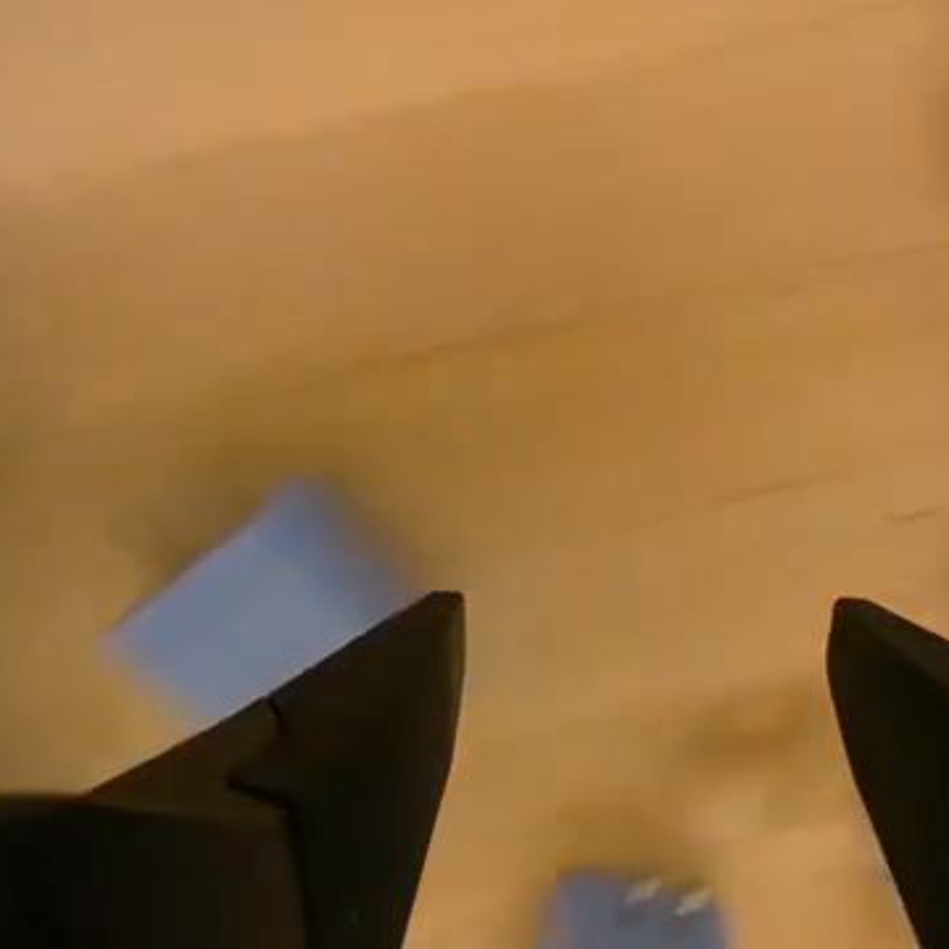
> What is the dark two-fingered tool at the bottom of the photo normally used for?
It is used for gripping and picking up objects.
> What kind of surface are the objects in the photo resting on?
The objects are resting on a wooden-looking surface.
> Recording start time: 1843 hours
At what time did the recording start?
The recording started at 1843 hours.
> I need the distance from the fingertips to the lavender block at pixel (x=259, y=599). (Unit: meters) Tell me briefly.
Looks like 0.087 m.
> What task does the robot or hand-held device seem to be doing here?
Moving to pick up an object
